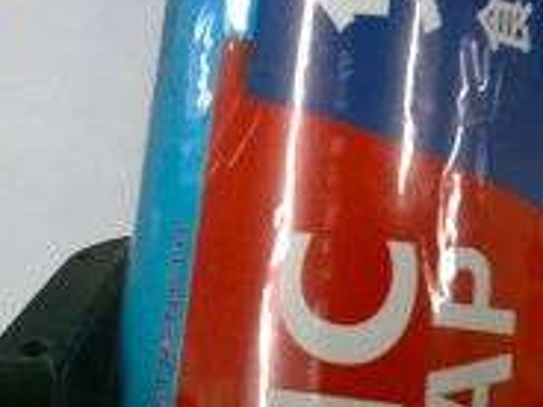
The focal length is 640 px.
What's the range from the camera to the plastic wrap roll at (385, 272)?
6.6 centimeters
What's the camera's distance to pixel (172, 225)?
7.5 centimeters
Pixel (193, 373) is how far from the camera?
6.9 centimeters
